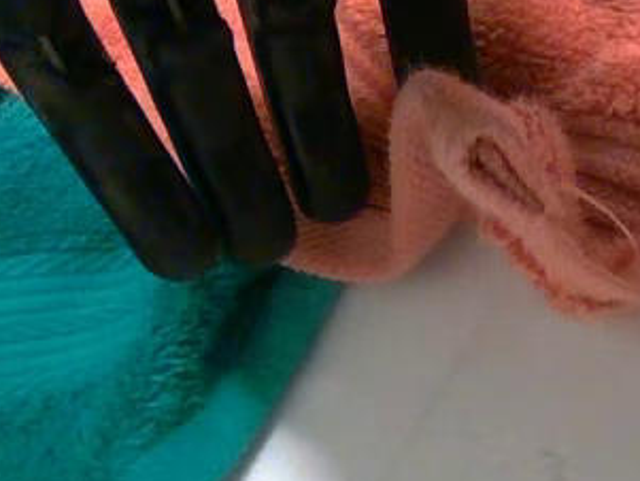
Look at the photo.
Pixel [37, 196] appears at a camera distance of 21.8 centimetres.
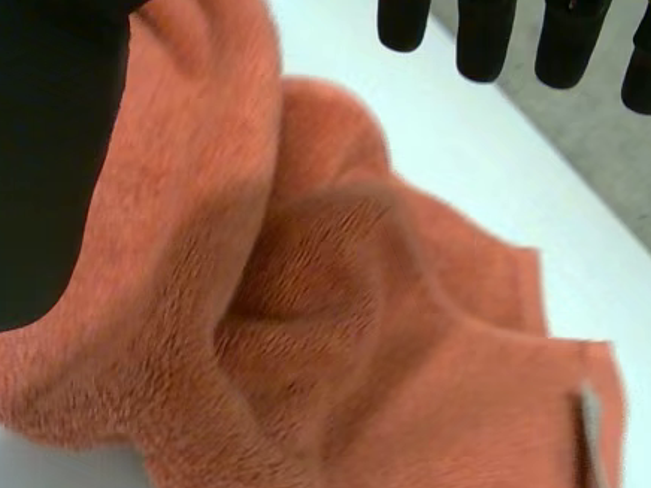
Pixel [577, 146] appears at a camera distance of 56.8 centimetres.
